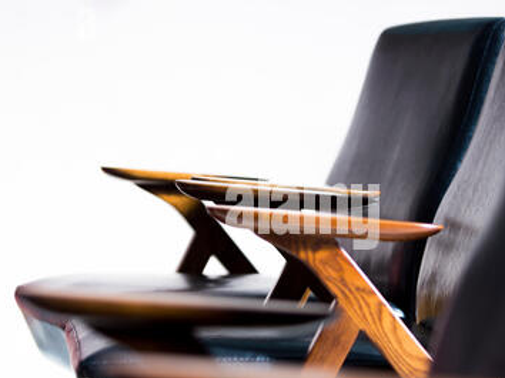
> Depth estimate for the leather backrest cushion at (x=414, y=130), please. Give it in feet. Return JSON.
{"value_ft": 8.9}
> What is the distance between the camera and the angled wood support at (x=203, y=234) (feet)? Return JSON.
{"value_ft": 9.3}
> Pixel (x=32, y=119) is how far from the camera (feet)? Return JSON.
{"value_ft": 11.9}
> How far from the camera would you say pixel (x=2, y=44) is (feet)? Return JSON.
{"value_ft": 11.8}
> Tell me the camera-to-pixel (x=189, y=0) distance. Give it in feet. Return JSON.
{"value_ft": 12.4}
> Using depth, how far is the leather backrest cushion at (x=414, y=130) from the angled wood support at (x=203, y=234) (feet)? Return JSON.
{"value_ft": 1.5}
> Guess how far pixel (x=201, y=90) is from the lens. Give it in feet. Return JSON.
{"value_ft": 12.5}
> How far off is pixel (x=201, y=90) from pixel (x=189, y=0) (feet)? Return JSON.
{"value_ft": 0.8}
